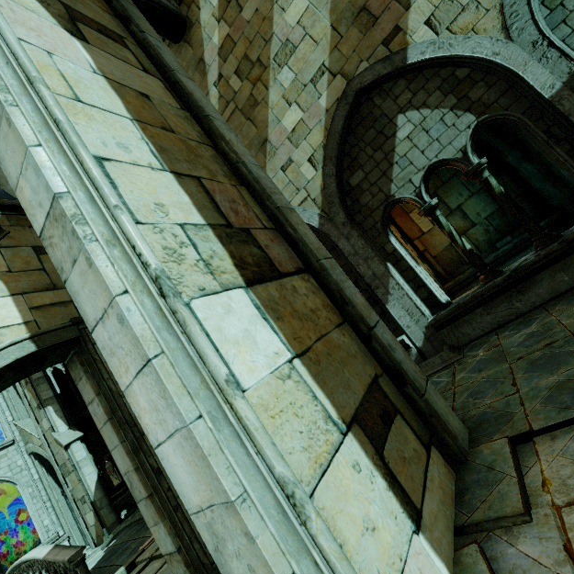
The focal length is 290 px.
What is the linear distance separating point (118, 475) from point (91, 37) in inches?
1903

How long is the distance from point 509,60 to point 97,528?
73.5ft

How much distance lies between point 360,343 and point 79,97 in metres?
3.41

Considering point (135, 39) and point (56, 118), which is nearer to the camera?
point (56, 118)

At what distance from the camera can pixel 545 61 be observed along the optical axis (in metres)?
4.53

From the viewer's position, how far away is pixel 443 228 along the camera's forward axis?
5.67 metres

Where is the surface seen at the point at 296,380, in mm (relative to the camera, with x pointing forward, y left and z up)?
(2120, -68, -675)

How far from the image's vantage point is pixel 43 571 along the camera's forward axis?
8126 mm

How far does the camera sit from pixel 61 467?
1570 centimetres

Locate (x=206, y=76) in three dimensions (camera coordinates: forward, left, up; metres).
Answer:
(7.89, 2.17, 5.66)

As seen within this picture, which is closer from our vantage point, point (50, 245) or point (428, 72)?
point (50, 245)

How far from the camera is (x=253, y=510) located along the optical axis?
1.51 m

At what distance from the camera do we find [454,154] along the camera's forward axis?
17.8 ft

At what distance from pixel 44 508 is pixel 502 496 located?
80.5 ft

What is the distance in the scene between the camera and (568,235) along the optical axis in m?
4.63

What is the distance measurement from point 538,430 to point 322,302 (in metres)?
2.26

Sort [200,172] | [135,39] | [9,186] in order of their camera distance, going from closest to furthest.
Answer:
[200,172]
[135,39]
[9,186]

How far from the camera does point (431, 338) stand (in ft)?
19.7

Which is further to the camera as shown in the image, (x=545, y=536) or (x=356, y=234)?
(x=356, y=234)

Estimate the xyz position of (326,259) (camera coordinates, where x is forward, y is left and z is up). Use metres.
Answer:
(3.58, -0.48, 0.34)

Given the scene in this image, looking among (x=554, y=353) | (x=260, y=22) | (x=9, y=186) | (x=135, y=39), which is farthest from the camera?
(x=9, y=186)

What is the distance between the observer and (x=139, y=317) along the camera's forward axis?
174 cm

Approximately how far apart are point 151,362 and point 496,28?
7.06 m
